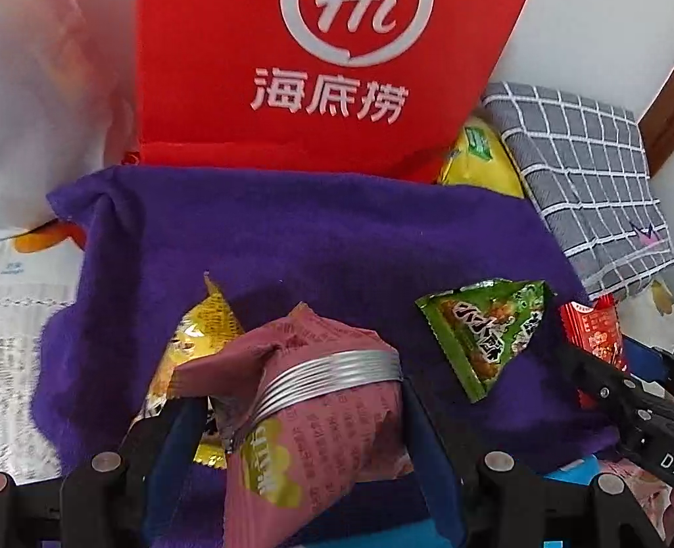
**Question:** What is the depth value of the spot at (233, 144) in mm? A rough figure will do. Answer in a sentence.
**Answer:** Measured from the camera, the spot at (233, 144) is 237 mm away.

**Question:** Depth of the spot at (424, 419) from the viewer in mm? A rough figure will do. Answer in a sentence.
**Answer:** The depth of the spot at (424, 419) is 89 mm.

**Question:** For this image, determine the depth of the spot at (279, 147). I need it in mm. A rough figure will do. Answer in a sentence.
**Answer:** Judging by eye, the spot at (279, 147) is 247 mm from the camera.

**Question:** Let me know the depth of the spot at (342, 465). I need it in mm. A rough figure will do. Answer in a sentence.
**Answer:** The spot at (342, 465) appears at a camera distance of 87 mm.

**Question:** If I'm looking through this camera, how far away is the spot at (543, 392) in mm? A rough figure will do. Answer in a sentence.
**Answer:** The camera sees the spot at (543, 392) at a depth of 239 mm.

